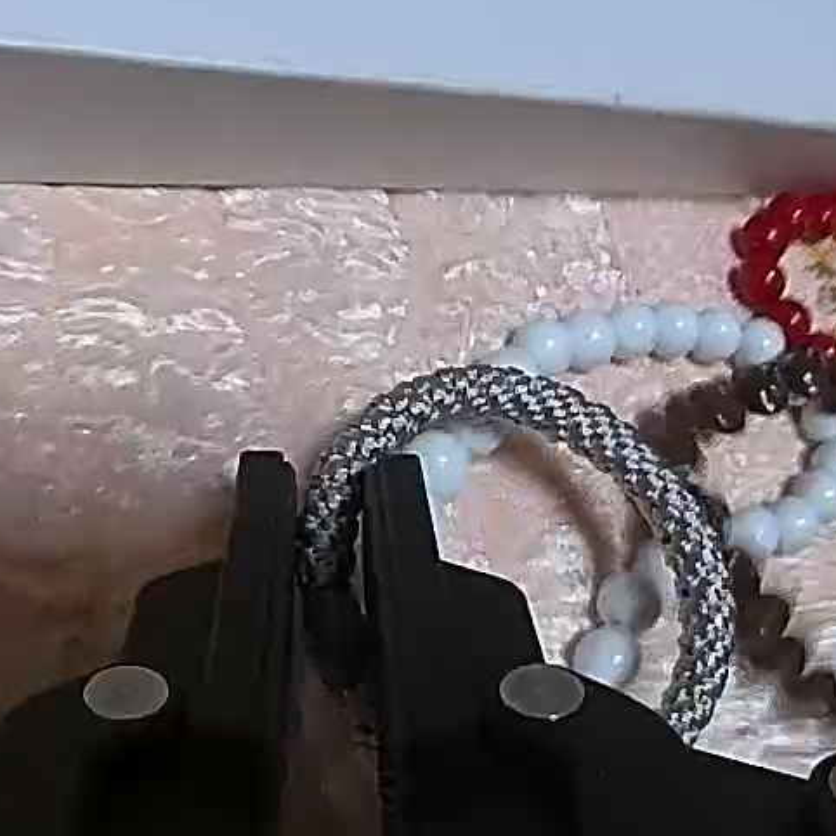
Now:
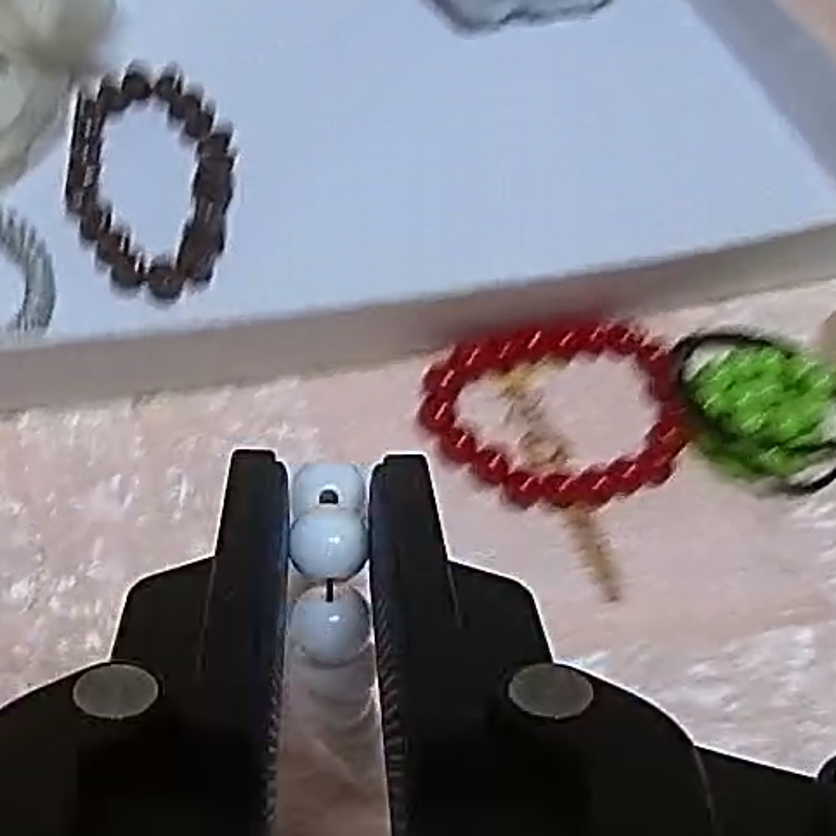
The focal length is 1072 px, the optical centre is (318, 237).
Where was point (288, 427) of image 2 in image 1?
[588, 265]
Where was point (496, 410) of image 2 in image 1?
[808, 286]
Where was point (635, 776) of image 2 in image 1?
on the gripper
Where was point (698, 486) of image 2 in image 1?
out of view
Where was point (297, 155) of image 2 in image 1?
out of view
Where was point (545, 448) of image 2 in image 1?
out of view
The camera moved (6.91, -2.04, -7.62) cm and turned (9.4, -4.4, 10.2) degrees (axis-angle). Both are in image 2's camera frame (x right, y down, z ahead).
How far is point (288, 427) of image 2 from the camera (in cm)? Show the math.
Match in image 1: (588, 265)
Lens distortion: small
Corrected for the turn = (588, 265) rotated by (-9.4, 4.4, -10.2) degrees = (698, 387)
Shift in x = 698 - 288 = 410 px
Pixels from centre = 698 - 318 = 380 px
Depth = (focal length * move right - pixels from centre * move ahead) / shift = (1072 * 6.91 - 380 * (-7.62)) / 410 = (7407.52 - (-2895.6)) / 410 = 10303.12 / 410 = 25.1 cm
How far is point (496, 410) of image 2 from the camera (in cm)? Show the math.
Match in image 1: (808, 286)
Lens distortion: too large to triangulate
Estimated depth: about 25.9 cm
